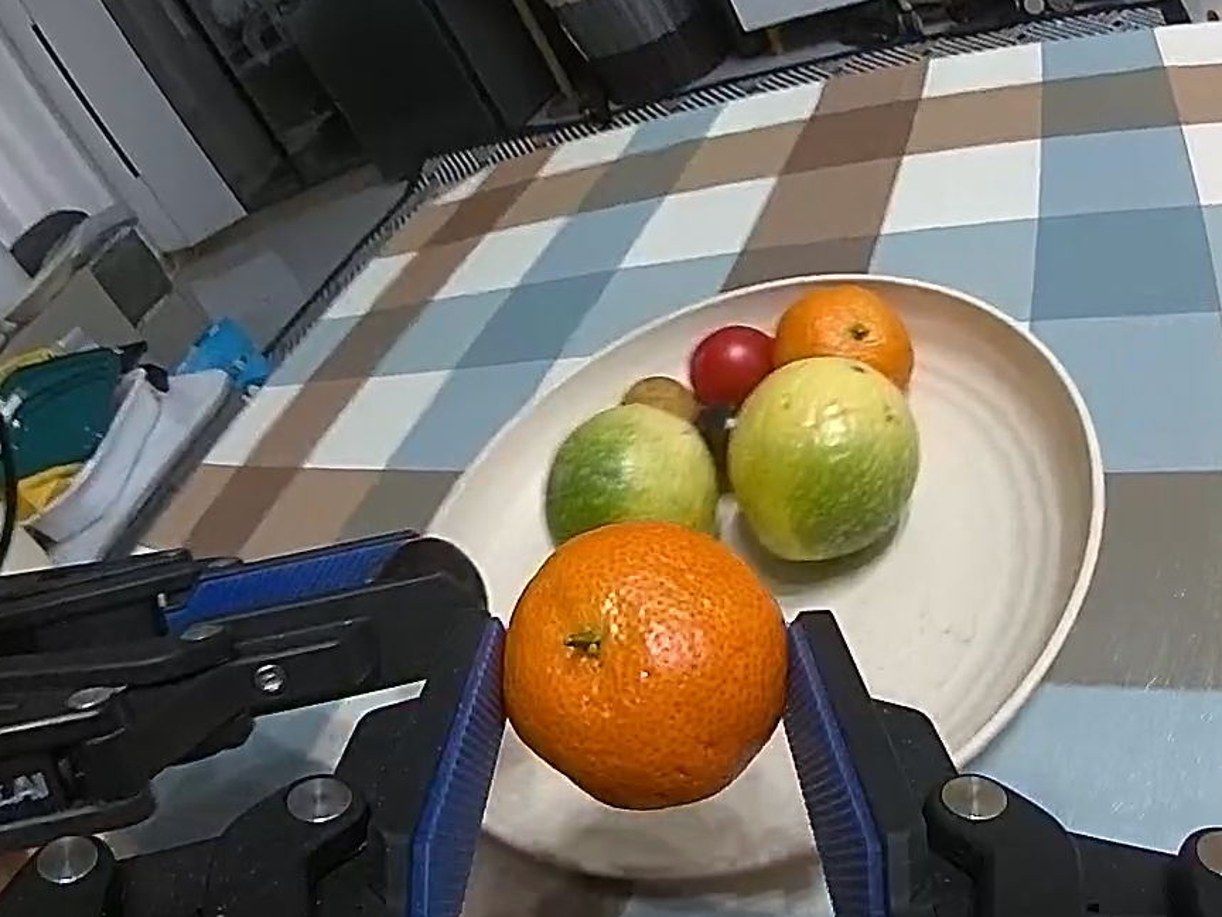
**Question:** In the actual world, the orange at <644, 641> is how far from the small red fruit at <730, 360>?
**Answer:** 16.5cm

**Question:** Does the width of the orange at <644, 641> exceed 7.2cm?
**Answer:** no

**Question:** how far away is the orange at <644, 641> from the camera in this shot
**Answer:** 10.7cm

